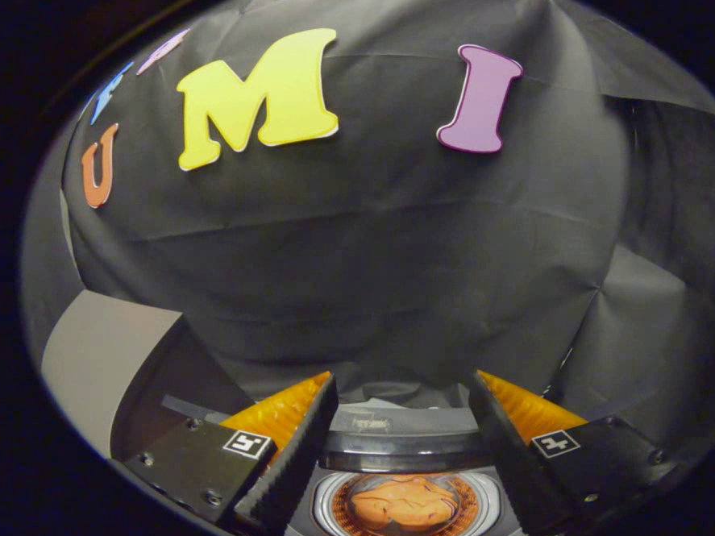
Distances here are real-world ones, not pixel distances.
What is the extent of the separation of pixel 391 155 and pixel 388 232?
16.5 centimetres

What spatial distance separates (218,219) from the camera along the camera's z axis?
49.4cm

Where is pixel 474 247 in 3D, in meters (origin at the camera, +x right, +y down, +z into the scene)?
(0.227, -0.048, 0.472)

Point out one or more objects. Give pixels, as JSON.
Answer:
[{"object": "grey panel", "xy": [97, 360]}, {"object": "bunched orange garment", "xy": [404, 504]}, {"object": "washing machine", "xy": [400, 450]}]

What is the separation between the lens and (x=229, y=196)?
0.462 m

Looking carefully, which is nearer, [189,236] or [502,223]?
[502,223]

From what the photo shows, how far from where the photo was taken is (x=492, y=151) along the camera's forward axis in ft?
1.203

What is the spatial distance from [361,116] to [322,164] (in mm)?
116

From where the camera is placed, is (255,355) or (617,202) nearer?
(617,202)

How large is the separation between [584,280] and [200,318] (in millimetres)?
979

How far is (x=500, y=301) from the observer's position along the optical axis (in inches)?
19.62

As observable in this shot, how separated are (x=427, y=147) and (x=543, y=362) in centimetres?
61.3

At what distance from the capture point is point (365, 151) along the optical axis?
400mm

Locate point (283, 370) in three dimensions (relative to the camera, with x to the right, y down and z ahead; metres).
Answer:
(-0.224, 0.325, 0.667)

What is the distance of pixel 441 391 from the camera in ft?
1.991

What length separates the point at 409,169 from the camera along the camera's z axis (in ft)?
1.354

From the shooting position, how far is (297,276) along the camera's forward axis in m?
0.554

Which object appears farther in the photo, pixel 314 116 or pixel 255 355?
pixel 255 355
